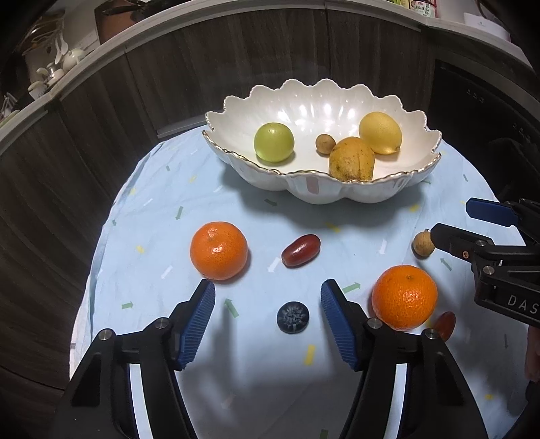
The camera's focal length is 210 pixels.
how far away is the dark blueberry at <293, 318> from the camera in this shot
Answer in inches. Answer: Somewhere near 4.9 inches.
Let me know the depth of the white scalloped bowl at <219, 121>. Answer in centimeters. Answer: Close to 23.2 centimeters.
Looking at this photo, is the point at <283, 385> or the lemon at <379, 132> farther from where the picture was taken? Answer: The lemon at <379, 132>, it's more distant.
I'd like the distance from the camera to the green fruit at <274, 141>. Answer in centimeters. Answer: That's 21.3 centimeters.
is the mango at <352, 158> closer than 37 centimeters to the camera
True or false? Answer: true
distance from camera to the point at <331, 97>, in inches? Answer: Depth: 11.3 inches.
